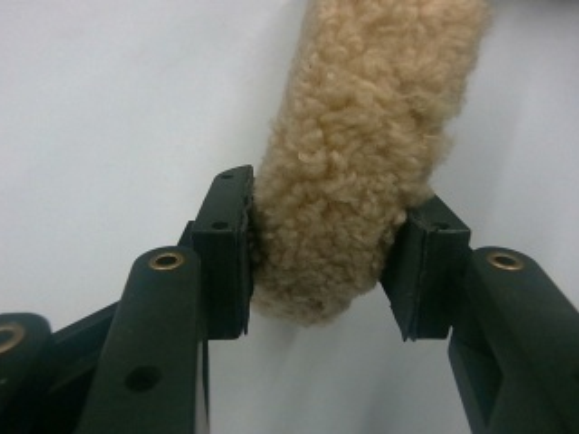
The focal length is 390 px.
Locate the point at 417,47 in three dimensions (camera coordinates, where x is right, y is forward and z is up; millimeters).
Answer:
(26, 78, 34)

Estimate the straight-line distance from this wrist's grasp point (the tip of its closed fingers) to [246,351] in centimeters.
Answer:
7.0

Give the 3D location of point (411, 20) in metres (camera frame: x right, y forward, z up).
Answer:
(0.024, 0.078, 0.039)

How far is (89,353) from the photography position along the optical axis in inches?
2.75

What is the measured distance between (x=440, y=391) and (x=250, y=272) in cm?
8.6

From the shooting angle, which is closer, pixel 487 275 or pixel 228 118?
pixel 487 275

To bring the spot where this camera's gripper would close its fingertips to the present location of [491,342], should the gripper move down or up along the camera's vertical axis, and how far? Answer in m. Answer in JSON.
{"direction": "down", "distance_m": 0.026}

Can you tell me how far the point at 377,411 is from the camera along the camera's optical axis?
0.132 metres

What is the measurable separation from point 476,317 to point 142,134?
0.202 meters

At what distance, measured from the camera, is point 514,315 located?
6.4 centimetres

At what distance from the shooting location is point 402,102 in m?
0.081

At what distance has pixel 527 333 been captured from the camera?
6.0cm

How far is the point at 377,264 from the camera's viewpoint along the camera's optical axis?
95 mm

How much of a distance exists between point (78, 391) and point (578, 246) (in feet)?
0.627

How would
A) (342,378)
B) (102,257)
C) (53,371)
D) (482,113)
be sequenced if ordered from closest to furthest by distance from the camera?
(53,371)
(342,378)
(102,257)
(482,113)

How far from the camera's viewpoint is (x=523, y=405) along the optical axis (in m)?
0.056

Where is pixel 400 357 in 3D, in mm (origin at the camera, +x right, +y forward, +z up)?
(41, 143, -51)

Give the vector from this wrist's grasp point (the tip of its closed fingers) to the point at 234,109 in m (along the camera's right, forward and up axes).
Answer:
(-0.038, 0.127, 0.060)

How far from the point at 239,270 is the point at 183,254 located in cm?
1.2

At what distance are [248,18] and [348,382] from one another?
275 millimetres

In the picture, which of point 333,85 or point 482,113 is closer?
point 333,85

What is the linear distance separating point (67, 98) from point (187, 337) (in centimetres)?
24.4

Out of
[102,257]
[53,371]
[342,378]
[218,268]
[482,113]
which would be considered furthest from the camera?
[482,113]

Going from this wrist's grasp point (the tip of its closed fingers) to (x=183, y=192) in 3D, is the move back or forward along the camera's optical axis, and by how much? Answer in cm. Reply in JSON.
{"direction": "forward", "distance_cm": 8.7}

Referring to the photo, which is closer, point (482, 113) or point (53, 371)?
point (53, 371)

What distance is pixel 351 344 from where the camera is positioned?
0.479 feet

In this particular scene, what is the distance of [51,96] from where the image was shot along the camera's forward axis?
0.249 m
